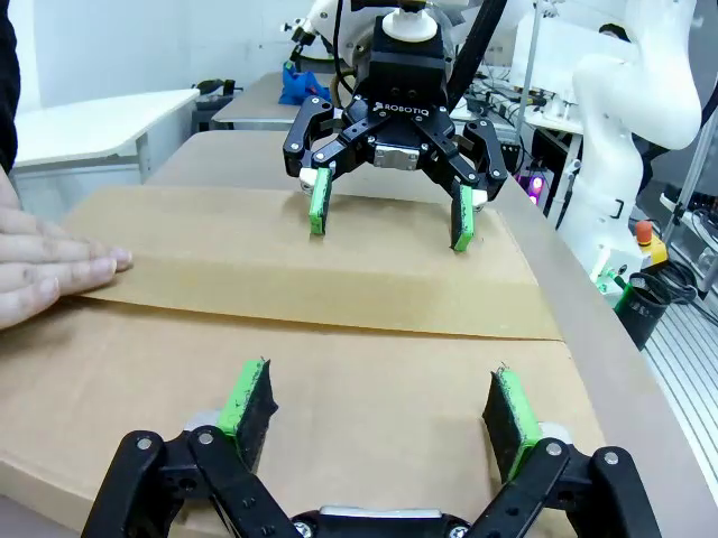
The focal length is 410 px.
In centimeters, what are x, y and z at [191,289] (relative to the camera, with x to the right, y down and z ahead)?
(-8.8, 0.8, 20.1)

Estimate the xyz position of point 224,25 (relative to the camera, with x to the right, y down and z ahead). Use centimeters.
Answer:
(-94.3, -175.7, 237.8)

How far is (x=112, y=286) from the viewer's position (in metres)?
0.197

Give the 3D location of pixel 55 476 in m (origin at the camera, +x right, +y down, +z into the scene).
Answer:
(-0.108, 0.072, 0.102)

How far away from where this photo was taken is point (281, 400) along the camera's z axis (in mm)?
149

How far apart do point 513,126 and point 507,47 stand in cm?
78.5

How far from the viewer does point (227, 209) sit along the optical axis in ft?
0.899

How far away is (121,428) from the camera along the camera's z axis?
0.127 m

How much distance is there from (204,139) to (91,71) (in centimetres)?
127.9

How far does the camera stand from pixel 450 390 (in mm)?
159

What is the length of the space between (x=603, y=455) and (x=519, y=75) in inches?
76.01

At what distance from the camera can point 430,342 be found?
0.595 feet

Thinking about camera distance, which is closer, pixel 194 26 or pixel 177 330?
pixel 177 330

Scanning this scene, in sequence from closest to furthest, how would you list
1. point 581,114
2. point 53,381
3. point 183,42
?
point 53,381, point 581,114, point 183,42

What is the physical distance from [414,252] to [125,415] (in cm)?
18.1

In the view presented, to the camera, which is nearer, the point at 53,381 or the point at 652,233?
the point at 53,381

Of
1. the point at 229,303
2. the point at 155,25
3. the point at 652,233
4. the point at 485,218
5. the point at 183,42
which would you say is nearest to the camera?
the point at 229,303

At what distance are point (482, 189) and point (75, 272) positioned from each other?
0.821 feet

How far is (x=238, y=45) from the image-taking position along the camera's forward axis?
250.0 cm

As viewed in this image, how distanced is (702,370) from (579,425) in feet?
1.975

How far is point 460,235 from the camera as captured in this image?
24.2 cm

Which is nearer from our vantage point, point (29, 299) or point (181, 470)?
point (181, 470)

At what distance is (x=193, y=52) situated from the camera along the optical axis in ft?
7.989
